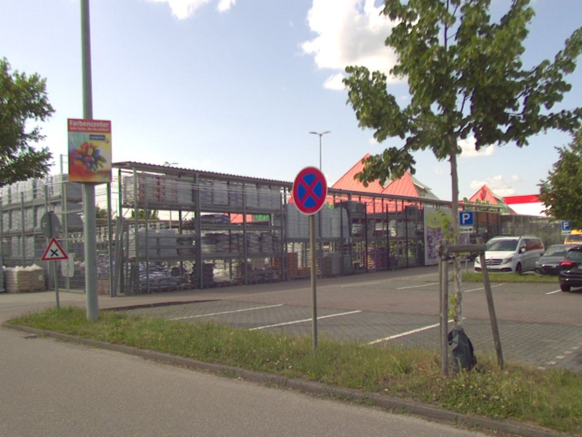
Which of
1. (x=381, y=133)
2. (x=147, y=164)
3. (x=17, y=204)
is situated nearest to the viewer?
(x=381, y=133)

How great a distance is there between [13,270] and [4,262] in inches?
160

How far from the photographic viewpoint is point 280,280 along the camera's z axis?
2431 cm

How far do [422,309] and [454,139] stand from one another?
309 inches

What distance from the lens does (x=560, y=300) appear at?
1384cm

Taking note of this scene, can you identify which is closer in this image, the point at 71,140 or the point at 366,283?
the point at 71,140

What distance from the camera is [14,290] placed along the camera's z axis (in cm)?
1972

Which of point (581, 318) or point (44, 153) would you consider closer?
point (581, 318)

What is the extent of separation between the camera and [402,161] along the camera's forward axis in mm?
5766

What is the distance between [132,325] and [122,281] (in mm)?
10710

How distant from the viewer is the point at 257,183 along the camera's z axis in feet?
77.3

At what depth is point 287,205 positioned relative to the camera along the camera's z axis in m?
25.2

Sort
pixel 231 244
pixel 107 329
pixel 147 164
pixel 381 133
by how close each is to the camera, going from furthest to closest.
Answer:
pixel 231 244 → pixel 147 164 → pixel 107 329 → pixel 381 133

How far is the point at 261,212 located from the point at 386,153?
17762 millimetres

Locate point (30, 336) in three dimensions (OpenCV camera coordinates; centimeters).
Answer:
(-485, 214, 929)

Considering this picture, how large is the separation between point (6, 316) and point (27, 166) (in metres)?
46.2

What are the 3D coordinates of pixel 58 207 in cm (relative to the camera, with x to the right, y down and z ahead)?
(-1002, -43, 2184)

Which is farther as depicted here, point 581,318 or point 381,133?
point 581,318

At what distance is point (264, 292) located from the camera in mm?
18713

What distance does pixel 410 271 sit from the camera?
32.6 m

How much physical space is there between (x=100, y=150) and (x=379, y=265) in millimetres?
23784

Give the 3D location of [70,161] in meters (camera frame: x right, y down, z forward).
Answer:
(-4.30, -1.07, 9.98)

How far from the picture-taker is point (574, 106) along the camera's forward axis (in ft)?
16.1
